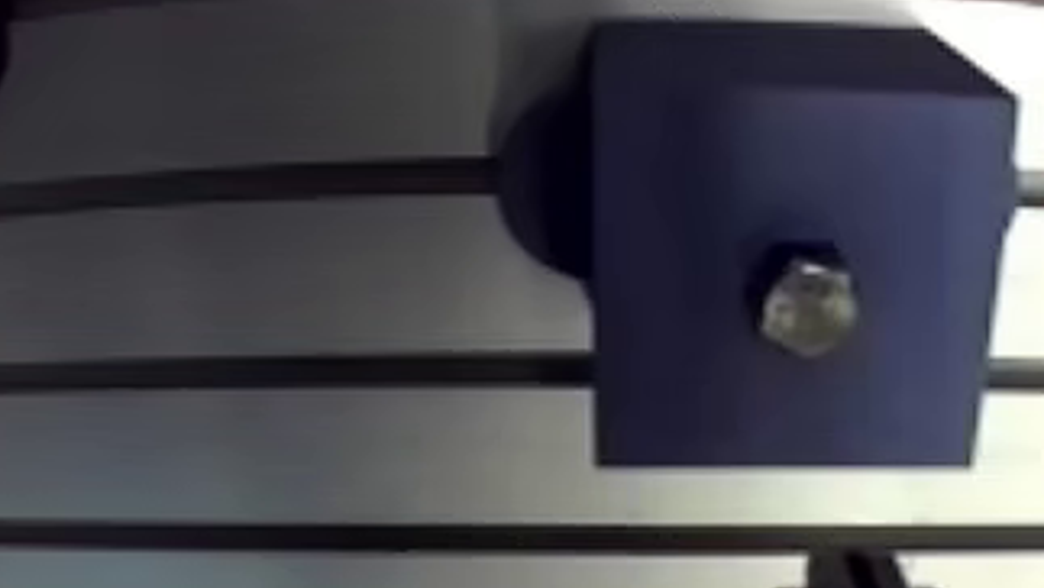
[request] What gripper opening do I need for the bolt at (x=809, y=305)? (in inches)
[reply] I'd put it at 0.6 inches.
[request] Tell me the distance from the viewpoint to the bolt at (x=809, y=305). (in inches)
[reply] 8.4 inches or so.
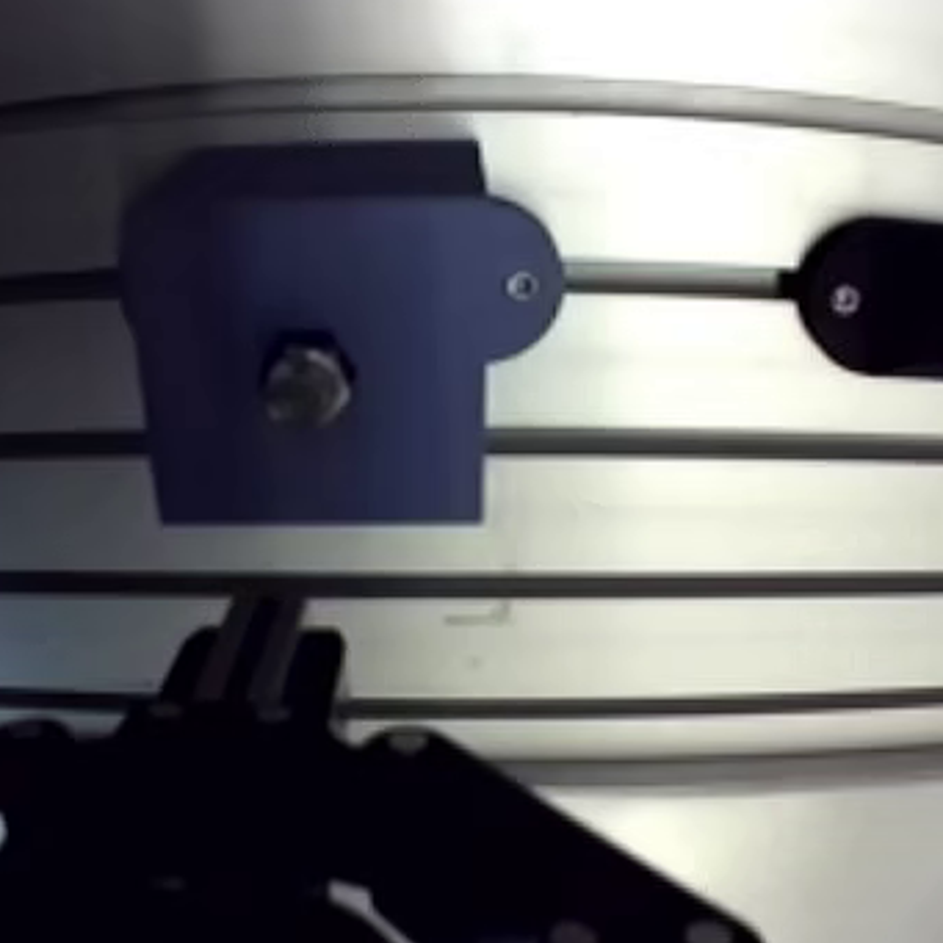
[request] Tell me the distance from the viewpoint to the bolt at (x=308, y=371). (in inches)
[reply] 8.4 inches or so.
